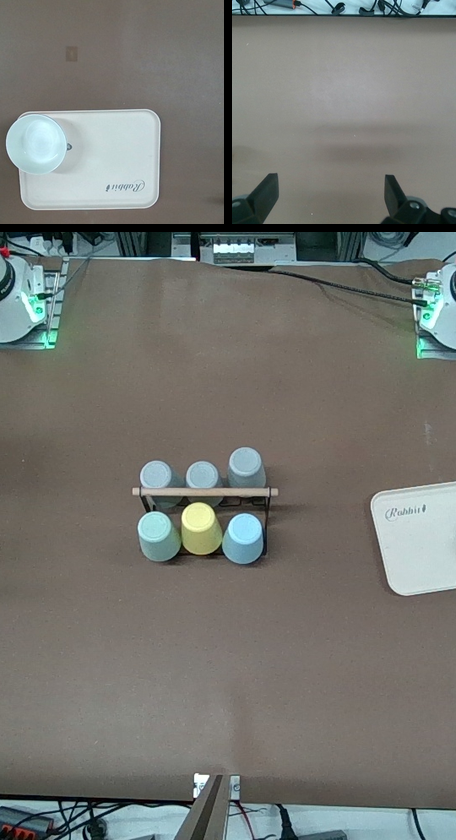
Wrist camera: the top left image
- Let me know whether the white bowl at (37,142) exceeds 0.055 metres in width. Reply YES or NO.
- YES
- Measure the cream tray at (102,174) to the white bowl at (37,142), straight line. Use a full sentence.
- The actual distance between the cream tray at (102,174) and the white bowl at (37,142) is close to 0.158 metres.
